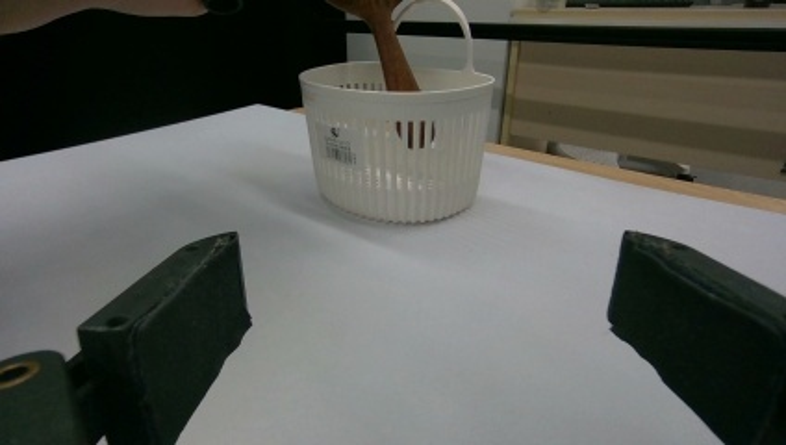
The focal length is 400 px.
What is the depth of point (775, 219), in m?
0.32
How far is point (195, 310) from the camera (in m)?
0.07
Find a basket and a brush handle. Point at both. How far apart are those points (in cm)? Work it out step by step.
Basket: pixel (399, 147), depth ≈ 28.3 cm
Brush handle: pixel (390, 56), depth ≈ 32.2 cm
Difference across the image ≈ 8.0 cm
Depth difference = 32.2 − 28.3 = 3.9 cm
Distance = √(difference across the image² + depth difference²) = √(8.0² + 3.9²) = 8.9 cm
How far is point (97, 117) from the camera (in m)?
0.83
